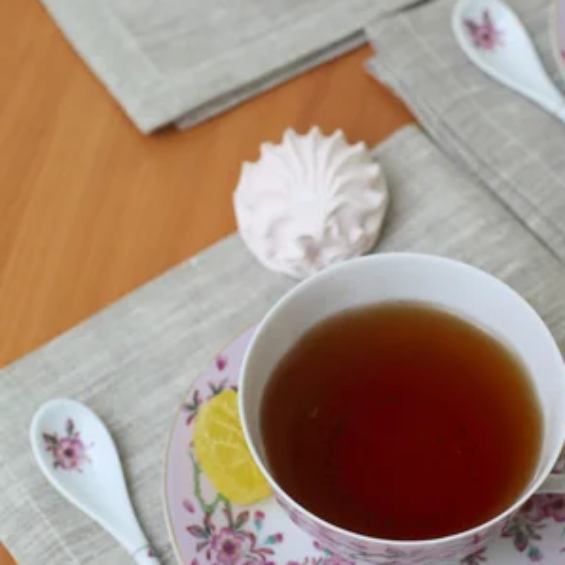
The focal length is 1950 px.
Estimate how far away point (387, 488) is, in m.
0.59
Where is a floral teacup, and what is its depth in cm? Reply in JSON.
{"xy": [467, 306], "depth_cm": 60.7}
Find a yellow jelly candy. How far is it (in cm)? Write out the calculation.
Position in the image: (228, 452)
Edges: (209, 400), (247, 503)
Size in the image = √((247 - 209)² + (503 - 400)²) = 110 px
True size ≈ 3.4 cm
Distance from the camera = focal length × true size / size in the image = 1950 × 3.4 / 110 = 60.3 cm
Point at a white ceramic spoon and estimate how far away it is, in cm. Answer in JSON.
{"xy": [110, 509], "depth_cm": 62.8}
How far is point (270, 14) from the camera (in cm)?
75.8
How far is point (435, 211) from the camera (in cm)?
69.5
